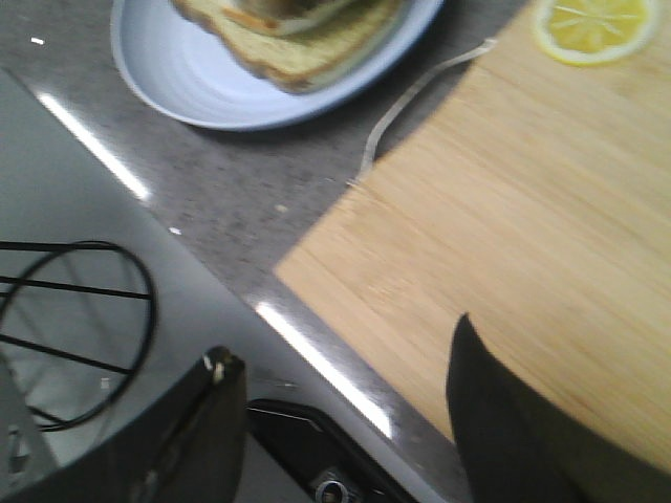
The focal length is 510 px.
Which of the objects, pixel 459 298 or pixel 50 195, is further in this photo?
pixel 50 195

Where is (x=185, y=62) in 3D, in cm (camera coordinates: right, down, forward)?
(-10.1, -12.1, 35.6)

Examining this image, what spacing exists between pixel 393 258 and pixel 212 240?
0.113m

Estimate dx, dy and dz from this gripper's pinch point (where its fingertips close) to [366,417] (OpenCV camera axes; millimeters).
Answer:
(14, 54, 134)

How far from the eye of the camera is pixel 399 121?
0.299 m

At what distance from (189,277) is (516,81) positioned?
120.4 centimetres

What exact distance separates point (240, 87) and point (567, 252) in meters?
0.222

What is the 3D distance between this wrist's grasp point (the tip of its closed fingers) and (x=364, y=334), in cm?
13.4

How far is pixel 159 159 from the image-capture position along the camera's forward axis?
1.109 ft

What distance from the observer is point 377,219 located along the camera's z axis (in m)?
0.265

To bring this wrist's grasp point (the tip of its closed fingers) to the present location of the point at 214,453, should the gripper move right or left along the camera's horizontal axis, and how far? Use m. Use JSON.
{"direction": "left", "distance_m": 0.024}

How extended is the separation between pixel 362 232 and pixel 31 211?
5.287 ft

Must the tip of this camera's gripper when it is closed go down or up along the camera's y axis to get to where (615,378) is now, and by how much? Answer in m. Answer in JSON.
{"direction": "down", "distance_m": 0.026}

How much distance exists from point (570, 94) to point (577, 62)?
1.8 cm

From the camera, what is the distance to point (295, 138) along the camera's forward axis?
31.8 cm

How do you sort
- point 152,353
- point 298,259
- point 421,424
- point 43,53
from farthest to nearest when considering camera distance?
point 152,353
point 43,53
point 298,259
point 421,424

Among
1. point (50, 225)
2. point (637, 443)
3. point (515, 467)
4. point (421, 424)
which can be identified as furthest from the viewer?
point (50, 225)

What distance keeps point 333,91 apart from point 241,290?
128mm

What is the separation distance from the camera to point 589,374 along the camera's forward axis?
219 mm

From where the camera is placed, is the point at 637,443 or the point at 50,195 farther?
the point at 50,195

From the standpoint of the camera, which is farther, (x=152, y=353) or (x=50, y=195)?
(x=50, y=195)

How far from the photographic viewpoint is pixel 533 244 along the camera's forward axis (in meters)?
0.242

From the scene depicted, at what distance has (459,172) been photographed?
0.263 m

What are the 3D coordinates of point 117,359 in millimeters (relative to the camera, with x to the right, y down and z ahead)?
(-558, 314, 1353)

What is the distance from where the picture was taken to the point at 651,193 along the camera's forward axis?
23.7 centimetres

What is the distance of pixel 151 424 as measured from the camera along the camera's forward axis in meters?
0.081

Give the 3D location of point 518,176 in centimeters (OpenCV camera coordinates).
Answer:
(9.1, -3.1, 25.5)
